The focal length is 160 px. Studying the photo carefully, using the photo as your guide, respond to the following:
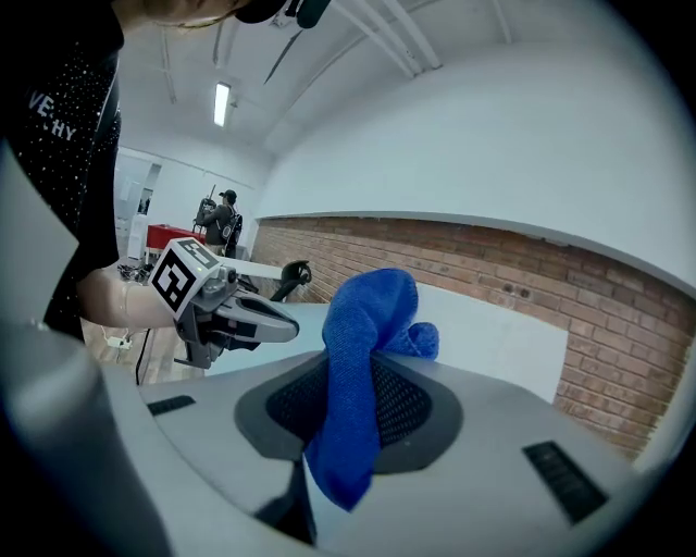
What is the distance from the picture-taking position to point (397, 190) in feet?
2.73

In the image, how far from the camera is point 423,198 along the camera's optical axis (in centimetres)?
71.8

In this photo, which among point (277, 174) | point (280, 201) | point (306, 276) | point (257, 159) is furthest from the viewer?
point (257, 159)

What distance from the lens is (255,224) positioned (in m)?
3.59

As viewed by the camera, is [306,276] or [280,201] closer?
[306,276]

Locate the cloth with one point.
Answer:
[364, 325]

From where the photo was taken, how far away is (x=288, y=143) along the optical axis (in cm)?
283.5

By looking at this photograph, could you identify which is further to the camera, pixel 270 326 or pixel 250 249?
pixel 250 249

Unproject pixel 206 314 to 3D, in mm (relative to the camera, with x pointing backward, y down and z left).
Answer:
(-148, 49, 163)

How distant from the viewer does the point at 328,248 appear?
1.41m

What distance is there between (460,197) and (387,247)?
0.49 metres

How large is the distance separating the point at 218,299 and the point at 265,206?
3.46 meters

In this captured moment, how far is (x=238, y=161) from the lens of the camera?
9.695 feet

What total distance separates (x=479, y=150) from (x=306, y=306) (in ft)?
4.18

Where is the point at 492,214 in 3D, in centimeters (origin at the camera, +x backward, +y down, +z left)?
(-49.8, -21.9, -54.4)

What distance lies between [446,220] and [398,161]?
0.47 m

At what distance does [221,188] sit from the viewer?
2.94 metres

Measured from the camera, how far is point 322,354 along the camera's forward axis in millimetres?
97
